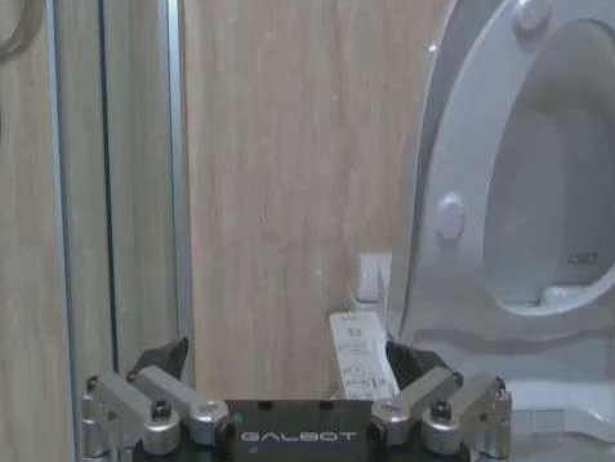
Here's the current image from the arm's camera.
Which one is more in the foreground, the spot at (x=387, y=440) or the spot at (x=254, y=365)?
The spot at (x=387, y=440).
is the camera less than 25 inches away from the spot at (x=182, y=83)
Nope.
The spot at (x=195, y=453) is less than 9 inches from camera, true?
Yep.
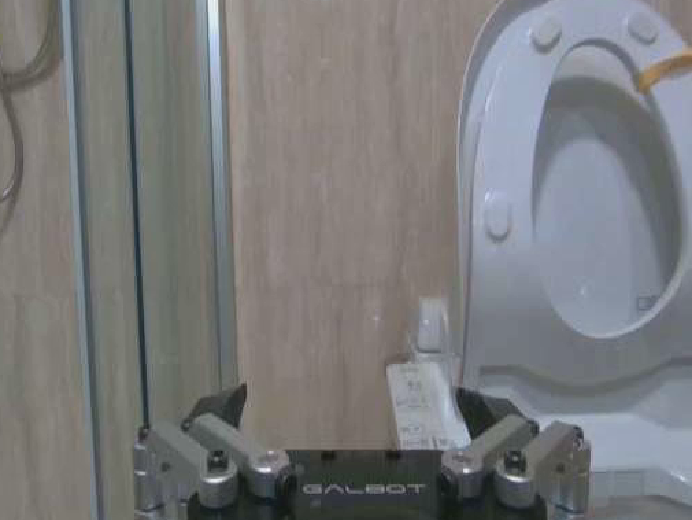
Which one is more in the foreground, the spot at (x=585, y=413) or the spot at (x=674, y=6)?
The spot at (x=585, y=413).
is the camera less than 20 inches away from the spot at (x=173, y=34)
Nope.
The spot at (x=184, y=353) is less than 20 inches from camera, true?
Nope.
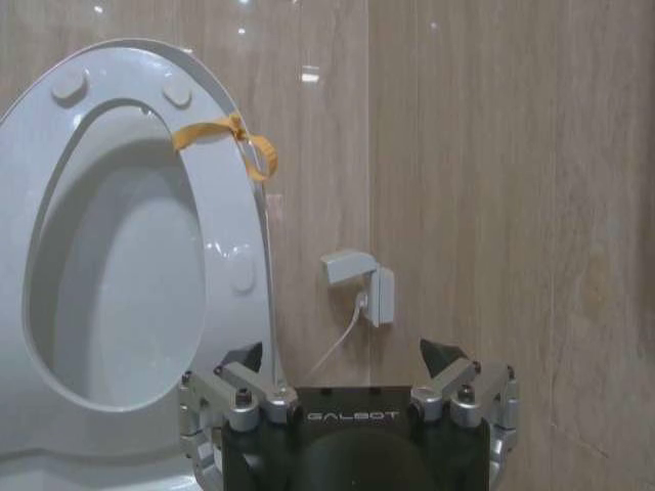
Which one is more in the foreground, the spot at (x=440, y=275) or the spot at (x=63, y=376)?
The spot at (x=63, y=376).
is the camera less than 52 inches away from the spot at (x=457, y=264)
Yep.
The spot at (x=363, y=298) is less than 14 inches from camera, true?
Nope.
